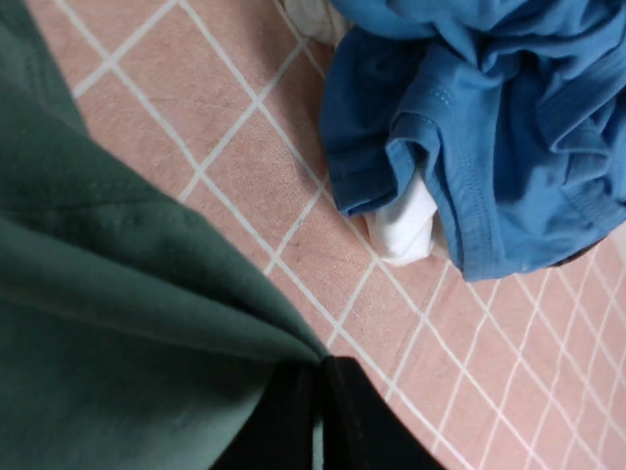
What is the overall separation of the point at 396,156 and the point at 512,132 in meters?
0.063

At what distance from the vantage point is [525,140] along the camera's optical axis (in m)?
0.259

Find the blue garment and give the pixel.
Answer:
(477, 121)

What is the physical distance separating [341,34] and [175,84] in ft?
0.242

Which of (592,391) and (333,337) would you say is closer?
(333,337)

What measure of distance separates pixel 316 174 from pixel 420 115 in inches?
2.44

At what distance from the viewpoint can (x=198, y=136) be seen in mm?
227

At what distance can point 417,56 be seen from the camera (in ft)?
0.796

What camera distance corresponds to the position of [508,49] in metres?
0.227

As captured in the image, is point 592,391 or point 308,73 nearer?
point 308,73

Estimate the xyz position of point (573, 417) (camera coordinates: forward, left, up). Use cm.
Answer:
(45.6, -19.6, -13.7)

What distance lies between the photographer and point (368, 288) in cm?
29.4

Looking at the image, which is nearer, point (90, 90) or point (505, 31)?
point (90, 90)

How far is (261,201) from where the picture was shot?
0.248 metres

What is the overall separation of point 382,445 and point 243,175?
0.173 metres

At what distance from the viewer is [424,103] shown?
228mm

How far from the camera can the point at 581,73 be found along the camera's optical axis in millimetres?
233

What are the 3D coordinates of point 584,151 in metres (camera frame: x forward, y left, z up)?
(0.253, -0.112, 0.034)
